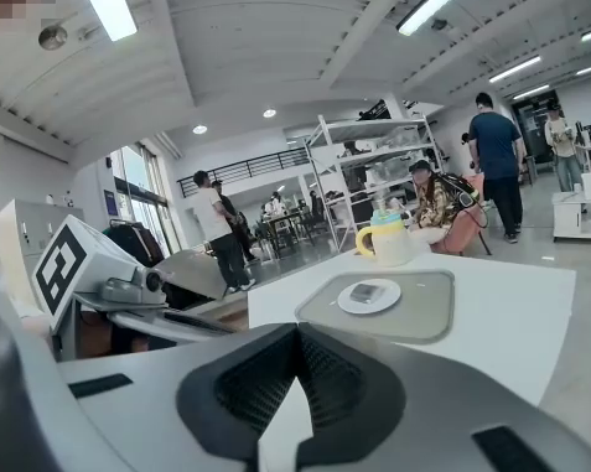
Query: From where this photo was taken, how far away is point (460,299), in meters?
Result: I'd estimate 0.292 m.
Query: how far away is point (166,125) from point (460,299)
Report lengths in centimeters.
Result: I'd say 289.2 cm.
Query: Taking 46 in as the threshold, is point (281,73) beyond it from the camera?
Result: Yes.
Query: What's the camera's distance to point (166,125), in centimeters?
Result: 184.9 cm or so.
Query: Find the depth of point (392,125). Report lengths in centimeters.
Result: 227.6 cm, roughly.
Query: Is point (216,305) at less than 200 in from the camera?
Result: Yes.
